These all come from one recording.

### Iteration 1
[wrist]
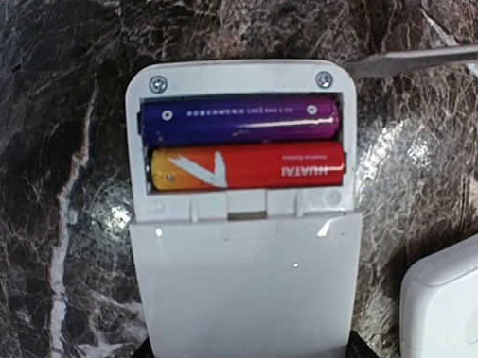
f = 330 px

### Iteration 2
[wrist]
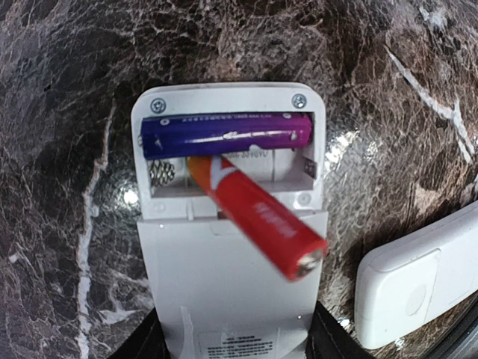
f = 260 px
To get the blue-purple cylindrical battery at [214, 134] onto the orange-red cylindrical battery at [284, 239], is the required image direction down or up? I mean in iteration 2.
down
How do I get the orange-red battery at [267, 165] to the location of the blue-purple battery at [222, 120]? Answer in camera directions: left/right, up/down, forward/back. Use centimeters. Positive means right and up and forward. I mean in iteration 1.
-1.0, 1.0, -0.3
